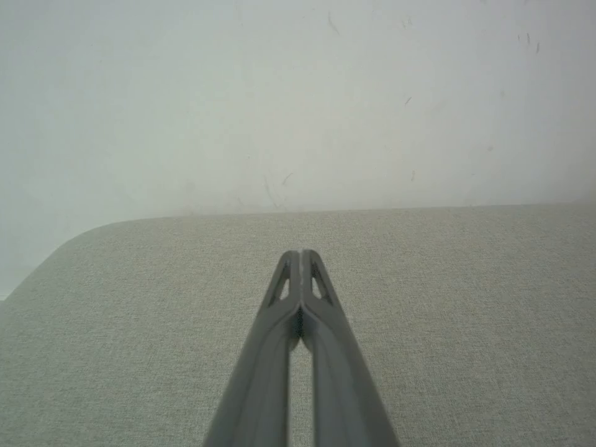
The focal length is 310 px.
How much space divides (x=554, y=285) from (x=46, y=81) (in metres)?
0.721

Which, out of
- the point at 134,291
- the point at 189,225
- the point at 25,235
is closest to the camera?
the point at 134,291

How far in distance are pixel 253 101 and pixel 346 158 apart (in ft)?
0.579

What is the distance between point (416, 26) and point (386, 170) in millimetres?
218

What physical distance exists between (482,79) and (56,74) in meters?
0.657

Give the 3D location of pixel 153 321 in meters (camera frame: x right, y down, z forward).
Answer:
(-0.130, 0.089, 0.279)

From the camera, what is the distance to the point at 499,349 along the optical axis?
216mm

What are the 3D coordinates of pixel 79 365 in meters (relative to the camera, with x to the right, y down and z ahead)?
(-0.176, 0.114, 0.248)

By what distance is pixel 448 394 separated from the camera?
19.6 centimetres

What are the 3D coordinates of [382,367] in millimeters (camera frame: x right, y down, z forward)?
(60, 103, 216)

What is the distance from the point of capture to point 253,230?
390 mm

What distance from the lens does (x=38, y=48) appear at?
44.7 centimetres

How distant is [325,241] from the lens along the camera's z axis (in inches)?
13.75

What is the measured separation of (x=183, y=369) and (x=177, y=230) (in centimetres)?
21.7

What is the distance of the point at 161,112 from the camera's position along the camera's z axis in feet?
1.624

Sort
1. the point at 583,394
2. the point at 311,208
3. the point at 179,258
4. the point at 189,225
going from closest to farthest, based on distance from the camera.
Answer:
1. the point at 583,394
2. the point at 179,258
3. the point at 189,225
4. the point at 311,208

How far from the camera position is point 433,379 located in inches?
8.06

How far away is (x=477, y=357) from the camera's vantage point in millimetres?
213

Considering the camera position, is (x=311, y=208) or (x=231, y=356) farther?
(x=311, y=208)

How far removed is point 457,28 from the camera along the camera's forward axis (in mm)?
403

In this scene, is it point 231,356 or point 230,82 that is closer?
point 231,356

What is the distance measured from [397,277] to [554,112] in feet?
1.368

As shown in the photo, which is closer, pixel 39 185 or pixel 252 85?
pixel 252 85
